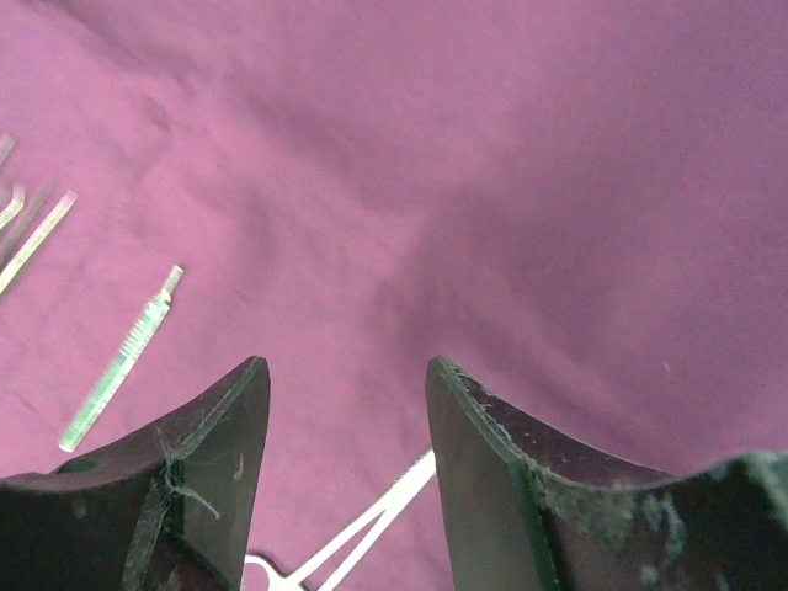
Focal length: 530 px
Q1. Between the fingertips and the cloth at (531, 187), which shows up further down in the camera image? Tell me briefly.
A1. The fingertips are further down in the camera image.

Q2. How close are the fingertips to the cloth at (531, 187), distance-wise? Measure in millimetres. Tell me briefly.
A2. Estimated at 151mm.

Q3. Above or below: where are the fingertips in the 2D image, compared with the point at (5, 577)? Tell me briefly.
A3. The fingertips appear above the point at (5, 577) in the 2D image.

